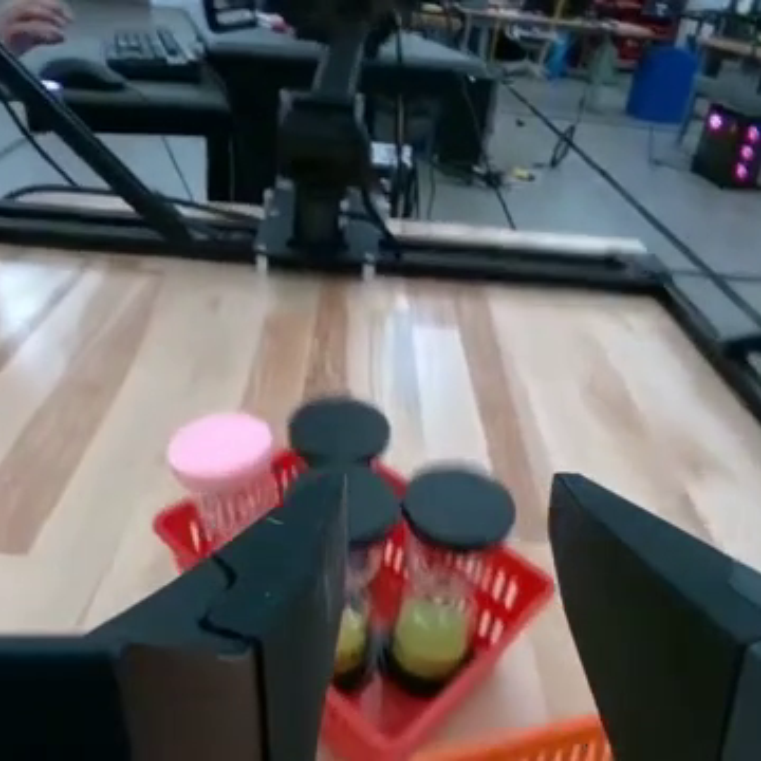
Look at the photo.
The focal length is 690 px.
**In the gripper's own frame, what's the up/down move from the current aim to the red basket seen at (510, 599)?
a) 149 mm down b) 149 mm up**
a

**Lateral offset, tool tip to the red basket seen at (510, 599)?
a) 47 mm to the right b) 47 mm to the left**
a

**How much farther forward along the gripper's axis is the red basket seen at (510, 599) than the fingertips?
a) 363 mm b) 165 mm**
b

